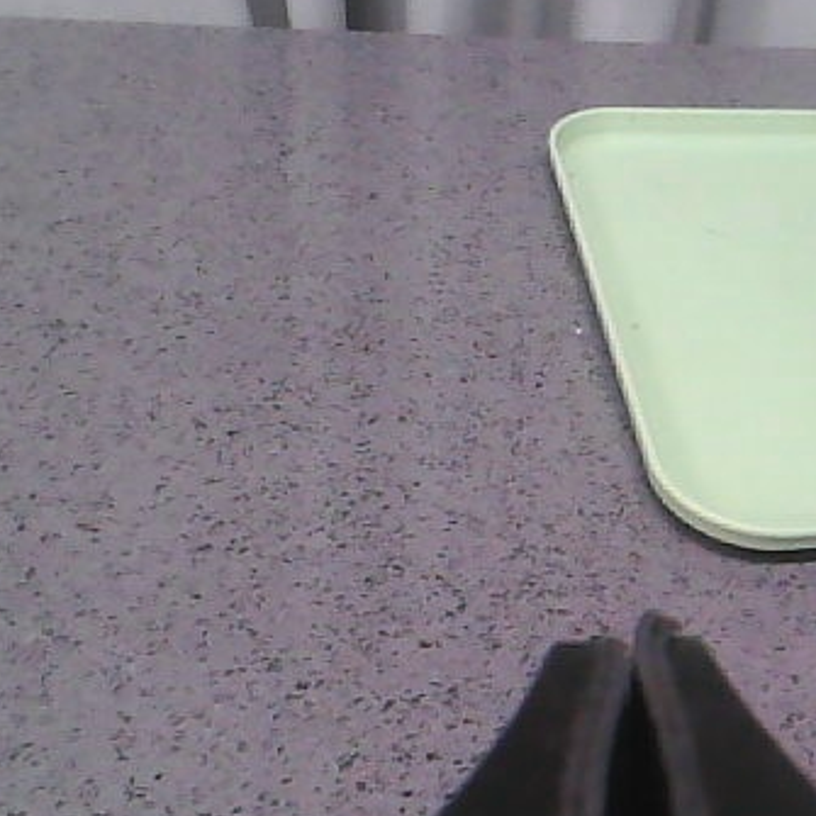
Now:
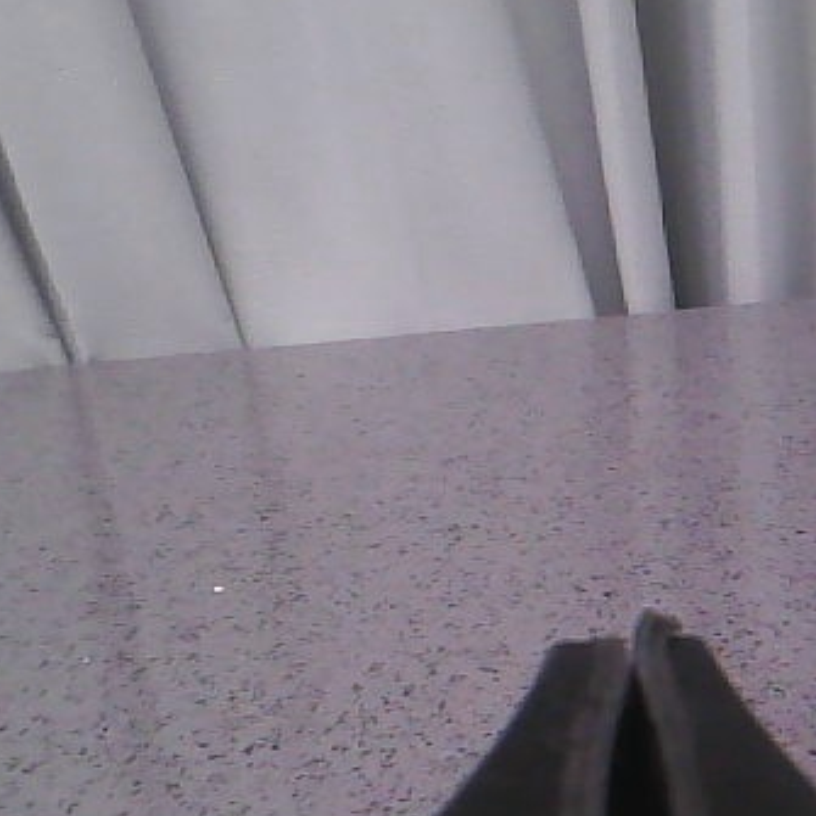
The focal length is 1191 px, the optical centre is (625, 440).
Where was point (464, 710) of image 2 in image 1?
[55, 579]
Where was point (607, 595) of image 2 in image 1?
[230, 435]
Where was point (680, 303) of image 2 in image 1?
[352, 20]
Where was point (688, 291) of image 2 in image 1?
[362, 2]
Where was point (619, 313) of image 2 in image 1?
[279, 24]
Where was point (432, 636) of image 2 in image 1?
[23, 478]
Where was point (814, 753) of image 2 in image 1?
[424, 646]
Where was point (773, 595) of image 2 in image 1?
[408, 447]
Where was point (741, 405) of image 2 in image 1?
[404, 184]
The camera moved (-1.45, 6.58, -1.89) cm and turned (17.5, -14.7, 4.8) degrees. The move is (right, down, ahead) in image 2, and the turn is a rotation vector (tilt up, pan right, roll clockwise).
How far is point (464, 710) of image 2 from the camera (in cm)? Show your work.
Match in image 1: (55, 579)
Lens distortion: small
Without the rotation = (55, 579) rotated by (-17.5, 14.7, -4.8) degrees = (393, 982)
Shift in y = 982 - 710 = 272 px
Pixels from centre = 982 - 440 = 542 px
Depth = (focal length · move down - pixels from centre · move ahead) / shift = (1191 · 6.58 - 542 · (-1.89)) / 272 = (7836.78 - (-1024.38)) / 272 = 8861.16 / 272 = 32.6 cm
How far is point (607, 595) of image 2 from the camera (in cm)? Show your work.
Match in image 1: (230, 435)
Lens distortion: small
Without the rotation = (230, 435) rotated by (-17.5, 14.7, -4.8) degrees = (556, 823)
Shift in y = 823 - 595 = 228 px
Pixels from centre = 823 - 440 = 383 px
Depth = (focal length · move down - pixels from centre · move ahead) / shift = (1191 · 6.58 - 383 · (-1.89)) / 228 = (7836.78 - (-723.87)) / 228 = 8560.65 / 228 = 37.5 cm
